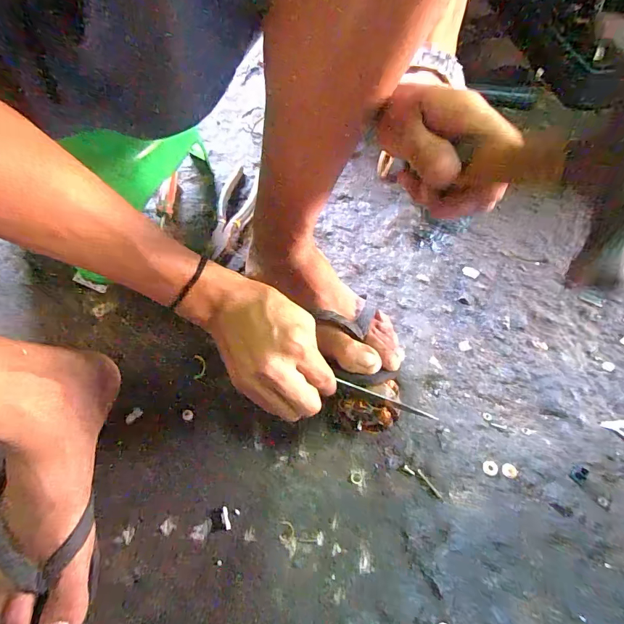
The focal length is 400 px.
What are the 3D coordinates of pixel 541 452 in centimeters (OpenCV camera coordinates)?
(24.5, 15.0, 42.4)

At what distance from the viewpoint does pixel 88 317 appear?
498mm

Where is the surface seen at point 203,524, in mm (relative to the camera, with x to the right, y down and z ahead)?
(-104, 204, 382)

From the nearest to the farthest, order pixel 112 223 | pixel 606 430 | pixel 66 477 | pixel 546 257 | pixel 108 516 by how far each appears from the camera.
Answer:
pixel 112 223
pixel 66 477
pixel 108 516
pixel 606 430
pixel 546 257

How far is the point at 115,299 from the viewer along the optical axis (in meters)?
0.51

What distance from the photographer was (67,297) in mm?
511

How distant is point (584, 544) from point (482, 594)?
0.375 feet

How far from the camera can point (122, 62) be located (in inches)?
10.82

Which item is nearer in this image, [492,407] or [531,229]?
[492,407]

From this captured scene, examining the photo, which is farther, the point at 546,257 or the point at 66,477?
the point at 546,257

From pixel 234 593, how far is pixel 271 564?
39mm

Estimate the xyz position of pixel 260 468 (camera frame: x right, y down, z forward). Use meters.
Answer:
(-0.052, 0.159, 0.406)

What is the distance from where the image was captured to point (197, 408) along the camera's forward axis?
44.0 centimetres

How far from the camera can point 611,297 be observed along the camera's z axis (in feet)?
1.75

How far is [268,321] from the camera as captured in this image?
32.2 centimetres

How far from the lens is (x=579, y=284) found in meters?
0.54

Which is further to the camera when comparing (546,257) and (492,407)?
(546,257)

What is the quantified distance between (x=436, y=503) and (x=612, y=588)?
0.17 metres

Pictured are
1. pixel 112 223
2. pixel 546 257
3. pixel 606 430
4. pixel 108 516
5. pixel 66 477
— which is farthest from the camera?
pixel 546 257

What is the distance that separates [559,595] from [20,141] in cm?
55.2

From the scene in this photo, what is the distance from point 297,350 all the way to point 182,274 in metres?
0.11

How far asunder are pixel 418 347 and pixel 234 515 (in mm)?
272

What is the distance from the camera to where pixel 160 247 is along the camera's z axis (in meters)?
0.31
